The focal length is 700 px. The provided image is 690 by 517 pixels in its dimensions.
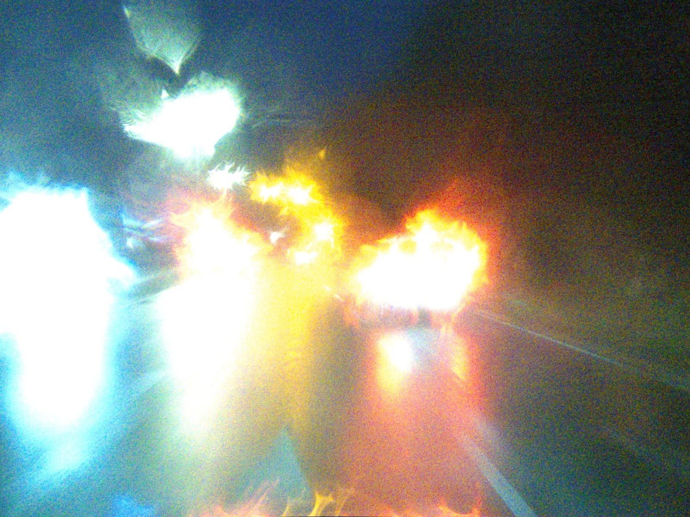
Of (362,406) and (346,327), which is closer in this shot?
(362,406)

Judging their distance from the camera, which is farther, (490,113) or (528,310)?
(490,113)

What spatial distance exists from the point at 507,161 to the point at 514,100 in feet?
21.0

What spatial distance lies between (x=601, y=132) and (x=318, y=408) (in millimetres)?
18920

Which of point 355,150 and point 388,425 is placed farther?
point 355,150

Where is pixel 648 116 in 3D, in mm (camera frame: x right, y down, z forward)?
(8953, -4014, 20720)

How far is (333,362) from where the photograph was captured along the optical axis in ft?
31.5

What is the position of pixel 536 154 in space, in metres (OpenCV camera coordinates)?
(7.89, -4.10, 28.86)

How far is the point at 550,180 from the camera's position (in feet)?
93.1

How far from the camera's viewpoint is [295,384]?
8.14 meters

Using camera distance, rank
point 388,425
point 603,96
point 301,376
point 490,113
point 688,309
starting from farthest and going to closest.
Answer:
1. point 490,113
2. point 603,96
3. point 688,309
4. point 301,376
5. point 388,425

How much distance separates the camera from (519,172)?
31.9m

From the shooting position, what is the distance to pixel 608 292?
533 inches

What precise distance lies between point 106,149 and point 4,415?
15.6 meters

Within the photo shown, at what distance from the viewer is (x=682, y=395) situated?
801 cm

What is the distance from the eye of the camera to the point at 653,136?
20.8m

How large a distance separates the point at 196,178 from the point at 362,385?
47.2m

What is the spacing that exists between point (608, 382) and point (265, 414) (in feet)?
14.4

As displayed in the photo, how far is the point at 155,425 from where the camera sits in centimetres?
629

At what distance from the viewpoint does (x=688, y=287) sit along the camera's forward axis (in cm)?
1074

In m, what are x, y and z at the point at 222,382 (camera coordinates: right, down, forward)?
(-1.45, 1.40, 8.24)

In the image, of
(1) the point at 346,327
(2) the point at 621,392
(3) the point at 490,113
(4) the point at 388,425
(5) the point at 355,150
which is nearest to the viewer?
(4) the point at 388,425

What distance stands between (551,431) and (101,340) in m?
17.3
